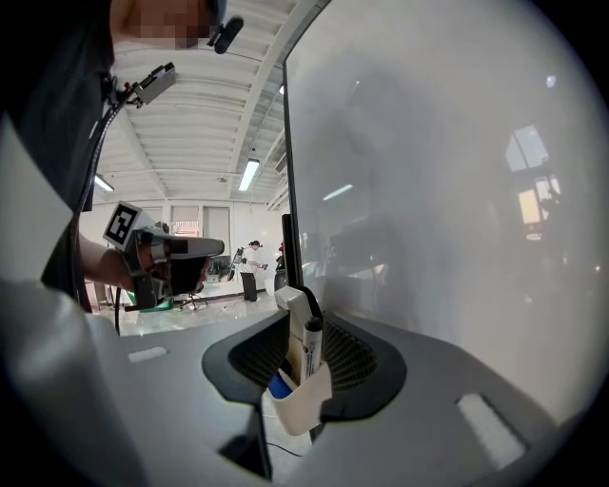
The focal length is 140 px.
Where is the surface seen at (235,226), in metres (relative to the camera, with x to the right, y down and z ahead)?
(-2.025, -0.366, 3.805)

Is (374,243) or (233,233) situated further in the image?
(233,233)

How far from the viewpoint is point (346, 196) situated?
157 mm

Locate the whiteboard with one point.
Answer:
[447, 189]

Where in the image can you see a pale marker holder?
(301, 406)

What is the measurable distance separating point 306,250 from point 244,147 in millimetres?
2569

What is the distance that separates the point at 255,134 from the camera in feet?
5.796

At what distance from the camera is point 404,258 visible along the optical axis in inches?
4.24

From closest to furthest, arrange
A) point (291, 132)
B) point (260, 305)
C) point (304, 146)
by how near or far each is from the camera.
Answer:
point (304, 146), point (291, 132), point (260, 305)

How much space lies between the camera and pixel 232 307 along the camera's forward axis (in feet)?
8.877

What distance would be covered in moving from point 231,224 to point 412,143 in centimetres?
429.1

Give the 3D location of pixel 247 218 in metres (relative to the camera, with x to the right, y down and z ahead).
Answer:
(-1.722, -0.626, 3.975)

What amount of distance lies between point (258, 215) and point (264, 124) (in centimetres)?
279.7

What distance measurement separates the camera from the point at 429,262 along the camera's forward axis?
3.55 inches

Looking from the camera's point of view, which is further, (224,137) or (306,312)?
(224,137)

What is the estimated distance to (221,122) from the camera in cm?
142.6

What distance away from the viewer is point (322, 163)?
188 millimetres

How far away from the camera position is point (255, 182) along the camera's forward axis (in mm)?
3085

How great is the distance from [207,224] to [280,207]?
213.8cm

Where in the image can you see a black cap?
(312, 324)
